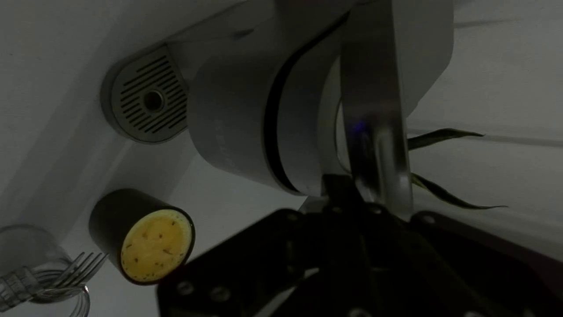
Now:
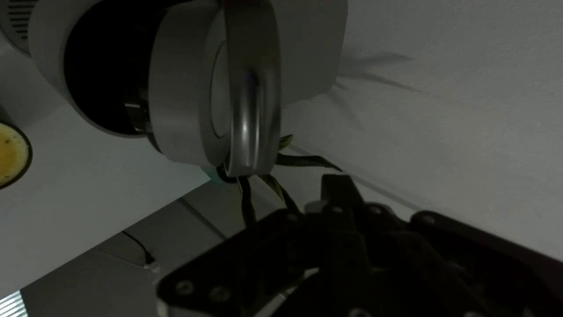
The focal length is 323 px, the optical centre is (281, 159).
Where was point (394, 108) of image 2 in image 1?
[480, 50]
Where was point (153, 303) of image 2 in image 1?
on the gripper
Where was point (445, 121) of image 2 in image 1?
[550, 41]
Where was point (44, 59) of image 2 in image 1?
[229, 141]
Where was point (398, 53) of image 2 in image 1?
out of view
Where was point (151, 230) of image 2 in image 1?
hidden
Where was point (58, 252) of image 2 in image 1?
hidden
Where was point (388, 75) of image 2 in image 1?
[463, 18]
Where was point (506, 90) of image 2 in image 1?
out of view
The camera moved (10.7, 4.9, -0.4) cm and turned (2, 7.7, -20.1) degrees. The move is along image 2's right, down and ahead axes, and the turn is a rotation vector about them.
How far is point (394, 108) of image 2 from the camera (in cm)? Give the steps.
Same point in image 1: (480, 50)
Lens distortion: small
With the camera's turn undone = (480, 50) rotated by (-2, -7.7, 20.1) degrees = (445, 131)
Parallax in x = 445 − 394 = 51 px
Pixels from centre = 445 − 281 = 164 px
Depth = (focal length × move right − pixels from centre × move ahead) / parallax = (323 × 10.7 − 164 × (-0.4)) / 51 = (3456.1 − (-65.6)) / 51 = 3521.7 / 51 = 69.1 cm
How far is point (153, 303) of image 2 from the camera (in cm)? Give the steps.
Same point in image 1: it moves with the camera, so can't triangulate
Depth by eye ≈ 7.8 cm
